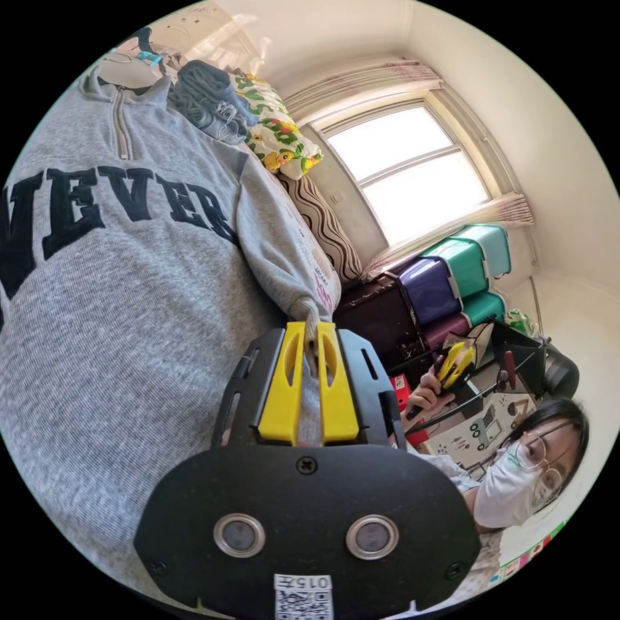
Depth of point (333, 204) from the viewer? 181 centimeters.
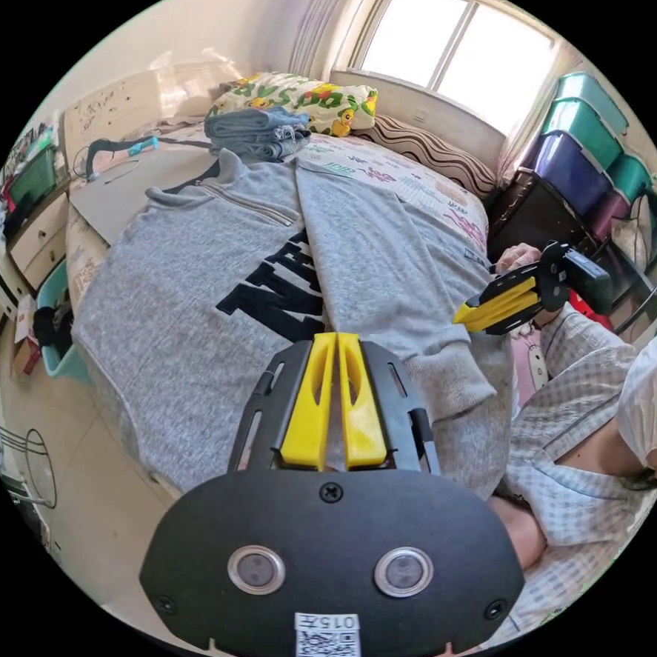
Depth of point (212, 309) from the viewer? 23 centimeters.
